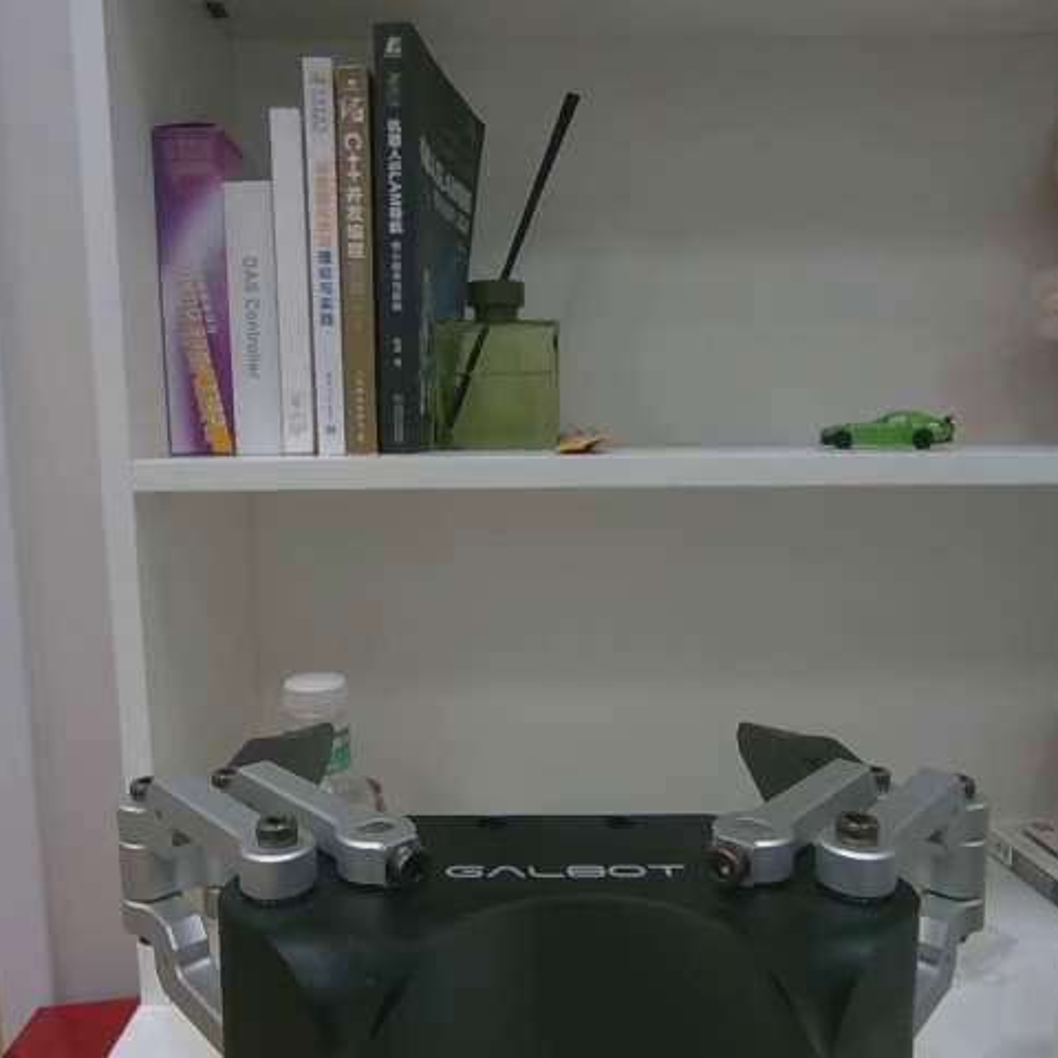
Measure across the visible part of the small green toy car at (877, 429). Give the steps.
Physical span ≈ 8.5 cm
Edge pixels: (825, 429), (955, 429)
Apparent span = 955 - 825 = 130 px
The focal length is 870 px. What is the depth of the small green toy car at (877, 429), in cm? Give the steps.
Depth = focal length · physical span / apparent span = 870 · 8.5 / 130 = 56.9 cm
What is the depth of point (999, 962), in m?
0.58
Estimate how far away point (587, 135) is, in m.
0.69
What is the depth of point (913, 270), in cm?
71.2
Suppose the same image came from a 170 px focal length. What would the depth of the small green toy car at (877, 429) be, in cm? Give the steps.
Depth = focal length · physical span / apparent span = 170 · 8.5 / 130 = 11.1 cm
